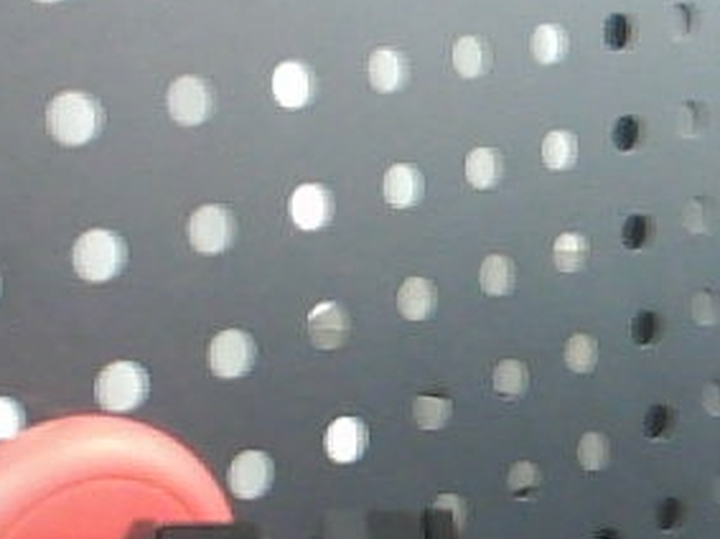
Which is the more distant of the spot at 647,204 and the spot at 281,319?

The spot at 647,204

I'm wondering how far the spot at 530,47 is from the spot at 281,319. Answer in millimeters.

59 mm

How distant is the spot at 650,525 from the spot at 347,260? Answer in millimeters.

81 mm

Which lies at the greater depth: the spot at 622,364 or the spot at 347,260?

The spot at 622,364

I want to know how far the spot at 530,47 is from the camera. Answer in millimeters.

188 mm

